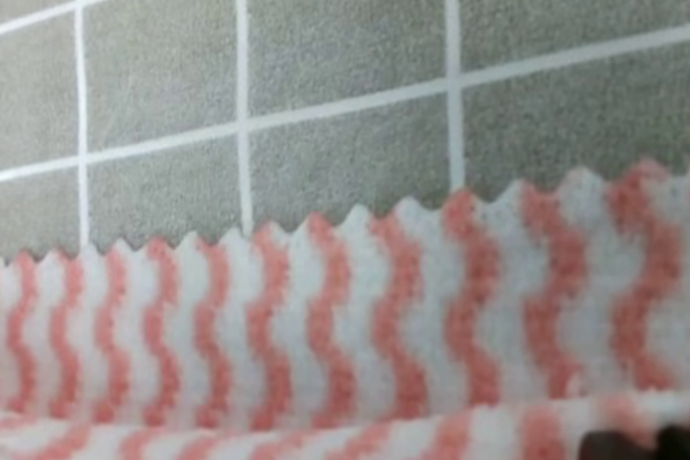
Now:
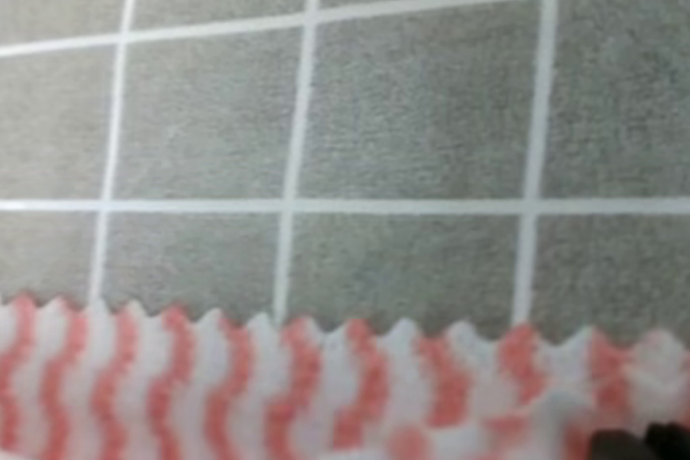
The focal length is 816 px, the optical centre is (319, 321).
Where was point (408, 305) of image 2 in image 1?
[359, 194]
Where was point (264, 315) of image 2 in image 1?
[234, 229]
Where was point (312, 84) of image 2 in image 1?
[249, 10]
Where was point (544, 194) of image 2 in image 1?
[464, 68]
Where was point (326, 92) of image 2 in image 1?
[262, 15]
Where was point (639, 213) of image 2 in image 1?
[549, 68]
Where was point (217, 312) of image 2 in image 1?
[193, 235]
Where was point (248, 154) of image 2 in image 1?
[200, 85]
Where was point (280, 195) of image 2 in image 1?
[234, 118]
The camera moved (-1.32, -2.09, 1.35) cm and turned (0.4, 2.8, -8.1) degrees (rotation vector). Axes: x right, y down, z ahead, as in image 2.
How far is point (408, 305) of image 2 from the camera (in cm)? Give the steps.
In image 1: (359, 194)
Lens distortion: small
Corrected for the turn = (359, 194) rotated by (-0.4, -2.8, 8.1) degrees = (336, 204)
Shift in y = 204 - 305 = -101 px
Pixels from centre = 204 - 321 = -117 px
Depth = (focal length · move down - pixels from centre · move ahead) / shift = (816 · (-2.09) - (-117) · 1.35) / (-101) = (-1705.44 - (-157.95)) / (-101) = -1547.49 / (-101) = 15.3 cm
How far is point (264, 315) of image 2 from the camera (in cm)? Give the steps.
In image 1: (234, 229)
Lens distortion: small
Corrected for the turn = (234, 229) rotated by (-0.4, -2.8, 8.1) degrees = (207, 220)
Shift in y = 220 - 315 = -95 px
Pixels from centre = 220 - 321 = -101 px
Depth = (focal length · move down - pixels from centre · move ahead) / shift = (816 · (-2.09) - (-101) · 1.35) / (-95) = (-1705.44 - (-136.35)) / (-95) = -1569.09 / (-95) = 16.5 cm
